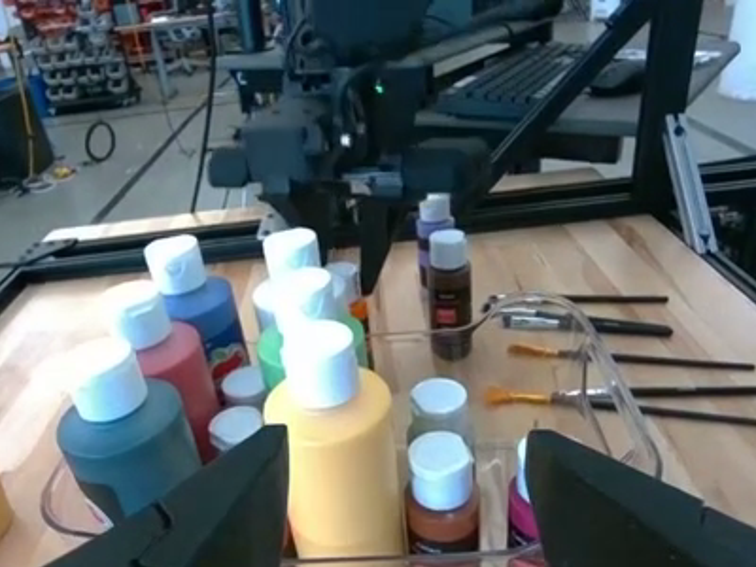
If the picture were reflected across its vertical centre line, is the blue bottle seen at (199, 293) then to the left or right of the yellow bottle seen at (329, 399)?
right

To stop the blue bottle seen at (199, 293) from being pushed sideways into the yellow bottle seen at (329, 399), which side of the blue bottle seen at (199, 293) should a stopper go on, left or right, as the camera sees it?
right

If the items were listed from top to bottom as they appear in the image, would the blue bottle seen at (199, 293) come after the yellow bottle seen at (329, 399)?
no

